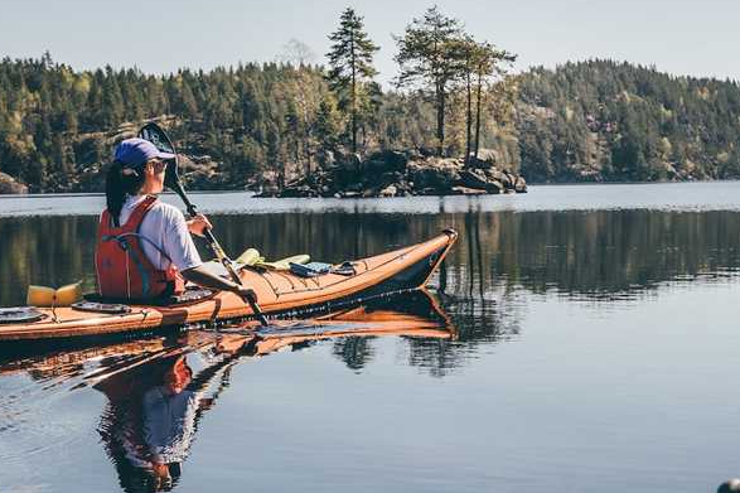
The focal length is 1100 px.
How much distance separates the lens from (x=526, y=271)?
91.6 feet

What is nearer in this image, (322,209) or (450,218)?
(450,218)

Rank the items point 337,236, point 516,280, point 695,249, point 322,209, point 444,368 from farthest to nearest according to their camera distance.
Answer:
1. point 322,209
2. point 337,236
3. point 695,249
4. point 516,280
5. point 444,368

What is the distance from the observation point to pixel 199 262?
53.6ft

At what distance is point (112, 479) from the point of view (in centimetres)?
940

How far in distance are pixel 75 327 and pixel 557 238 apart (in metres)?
27.4

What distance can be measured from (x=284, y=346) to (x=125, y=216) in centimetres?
321

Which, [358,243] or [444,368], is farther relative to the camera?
[358,243]

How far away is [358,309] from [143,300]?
6036 millimetres

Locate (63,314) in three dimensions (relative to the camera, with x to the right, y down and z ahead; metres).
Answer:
(-4.09, 0.91, 14.68)

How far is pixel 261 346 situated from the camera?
16.8 m

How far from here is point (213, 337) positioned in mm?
16532

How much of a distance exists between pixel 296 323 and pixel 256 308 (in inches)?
53.4

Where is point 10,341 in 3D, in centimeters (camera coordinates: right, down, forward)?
(-457, 121, 1400)

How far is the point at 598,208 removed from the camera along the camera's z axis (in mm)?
68473

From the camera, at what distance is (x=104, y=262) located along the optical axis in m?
15.9

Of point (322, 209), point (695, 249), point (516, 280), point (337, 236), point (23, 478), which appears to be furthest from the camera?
point (322, 209)

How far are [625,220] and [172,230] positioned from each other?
40915mm

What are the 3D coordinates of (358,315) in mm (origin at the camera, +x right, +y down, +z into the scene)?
(-210, 1288, 20258)

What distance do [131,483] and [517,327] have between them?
10.2 metres

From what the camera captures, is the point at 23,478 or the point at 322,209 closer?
the point at 23,478

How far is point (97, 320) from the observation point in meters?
14.9

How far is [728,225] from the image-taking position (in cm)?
4775
